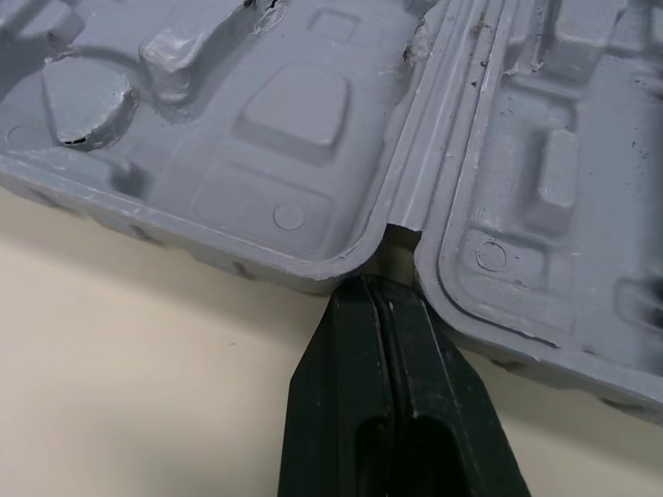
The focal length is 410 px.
Q: Depth of the surface at (451, 107) from the viewer, in cm? Roughly is fine. Write numbers in words.
A: Ten centimetres
Q: What's the camera's distance to the surface at (521, 155), in cm? Roughly is fine. Write numbers in words.
A: Eleven centimetres
Q: Has the surface at (610, 218) got more than 5 centimetres of space between it and the camera?
A: Yes
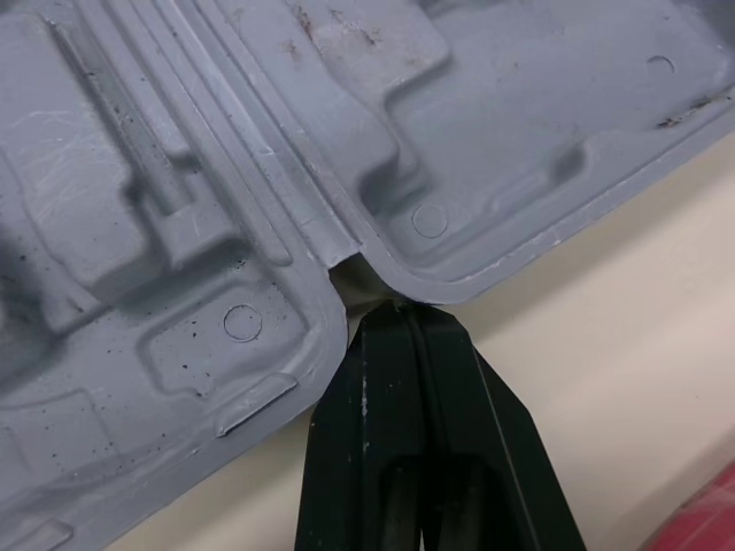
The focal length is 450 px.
Q: Depth of the surface at (46, 62) from the viewer, in cm? Roughly is fine. Write numbers in words.
A: Nine centimetres
Q: What's the camera's distance to the surface at (620, 421), in cm? Roughly is fine. Write numbers in words.
A: Eleven centimetres
Q: Has the surface at (614, 474) got more than 4.6 centimetres of space between it and the camera?
A: Yes
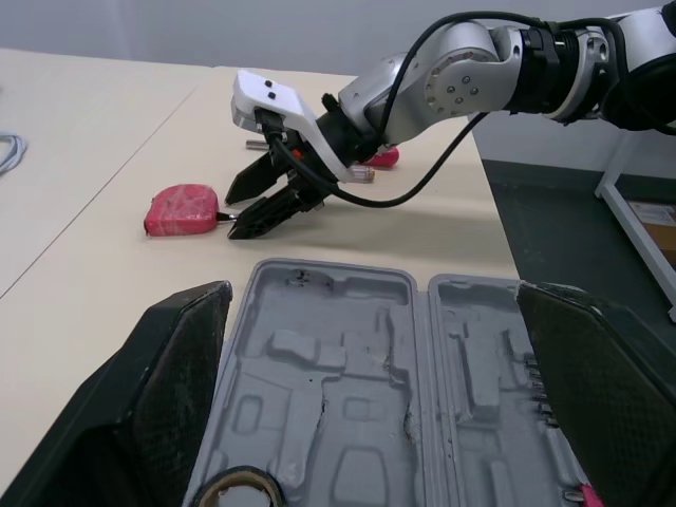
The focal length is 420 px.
Q: Depth of the surface at (348, 394) from the viewer, in cm? Roughly is fine. Write numbers in words.
A: Twenty-five centimetres
Q: What's the camera's distance to the surface at (31, 311), in cm? Roughly is fine. Write numbers in words.
A: Twenty-nine centimetres
Q: Has the surface at (532, 451) got more than 50 centimetres of space between it and the camera?
A: No
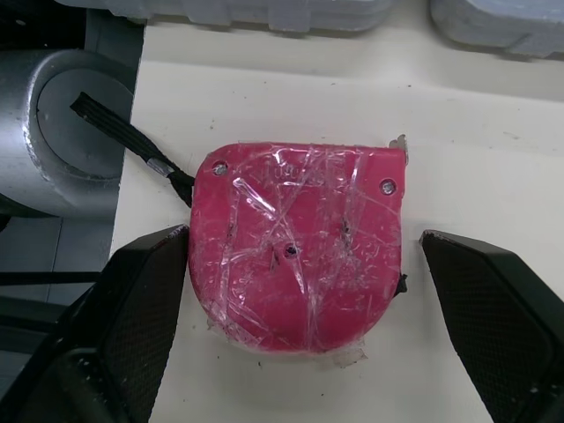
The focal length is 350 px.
Q: Depth of the surface at (173, 221) from the viewer, in cm? Roughly is fine. Write numbers in words.
A: Eleven centimetres
Q: What's the camera's distance to the surface at (356, 351), in cm? Roughly is fine. Write numbers in words.
A: Ten centimetres
Q: Has the surface at (164, 58) got more than 5 centimetres of space between it and the camera?
A: Yes
